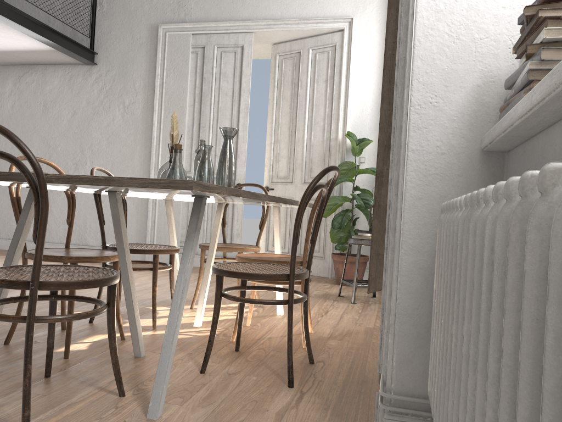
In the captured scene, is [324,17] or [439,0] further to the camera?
[324,17]

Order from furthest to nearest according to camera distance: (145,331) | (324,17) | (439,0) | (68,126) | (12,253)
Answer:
1. (68,126)
2. (324,17)
3. (145,331)
4. (12,253)
5. (439,0)

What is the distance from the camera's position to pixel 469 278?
0.69 m

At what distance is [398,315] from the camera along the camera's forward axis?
56.1 inches

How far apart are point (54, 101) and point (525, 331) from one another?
6.94m

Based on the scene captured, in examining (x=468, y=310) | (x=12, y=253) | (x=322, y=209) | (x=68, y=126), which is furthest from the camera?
(x=68, y=126)

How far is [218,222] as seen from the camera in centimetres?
311

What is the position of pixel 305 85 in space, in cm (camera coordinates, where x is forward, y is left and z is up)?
(579, -29, 154)

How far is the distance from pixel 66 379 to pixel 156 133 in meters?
4.47

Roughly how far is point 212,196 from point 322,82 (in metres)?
4.06

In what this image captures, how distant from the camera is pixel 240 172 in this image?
5.78 metres

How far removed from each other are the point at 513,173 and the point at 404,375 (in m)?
0.64

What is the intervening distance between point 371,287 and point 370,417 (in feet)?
1.71

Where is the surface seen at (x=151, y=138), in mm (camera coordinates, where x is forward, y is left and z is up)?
(6029, 1601, 946)

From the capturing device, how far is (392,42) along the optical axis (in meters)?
2.06

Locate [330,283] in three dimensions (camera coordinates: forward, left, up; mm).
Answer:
(5061, -517, -713)

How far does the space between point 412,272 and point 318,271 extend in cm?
421

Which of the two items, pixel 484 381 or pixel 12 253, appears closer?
pixel 484 381

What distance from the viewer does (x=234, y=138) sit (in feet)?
19.1

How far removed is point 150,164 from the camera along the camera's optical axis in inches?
237

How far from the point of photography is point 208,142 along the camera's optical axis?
5878 mm

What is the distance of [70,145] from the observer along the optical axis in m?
6.30

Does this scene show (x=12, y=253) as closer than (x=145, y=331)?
Yes
